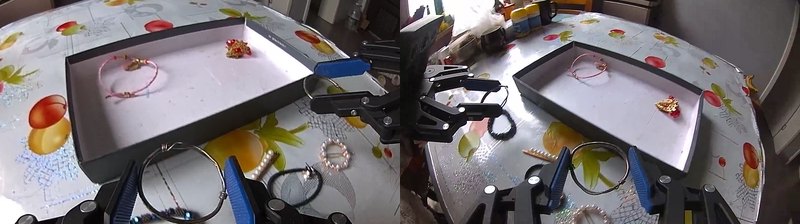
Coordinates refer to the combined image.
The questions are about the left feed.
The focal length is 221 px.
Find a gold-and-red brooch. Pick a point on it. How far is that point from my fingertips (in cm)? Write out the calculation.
Where the fingertips would meet: pixel (183, 167), depth ~ 13.1 cm
Gold-and-red brooch: pixel (239, 49), depth ~ 31.7 cm
Forward = object depth - fingertip depth = 31.7 - 13.1 = 18.6 cm
Right of the fingertips ~ 8.4 cm
Down from the fingertips ~ -12.6 cm
Total distance = sqrt(forward**2 + right**2 + down**2) = sqrt(18.6**2 + 8.4**2 + (-12.6)**2) = 24.0 cm
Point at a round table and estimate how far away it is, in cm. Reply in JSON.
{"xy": [15, 102], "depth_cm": 25.0}
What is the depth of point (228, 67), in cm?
30.0
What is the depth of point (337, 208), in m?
0.157
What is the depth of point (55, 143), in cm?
20.9
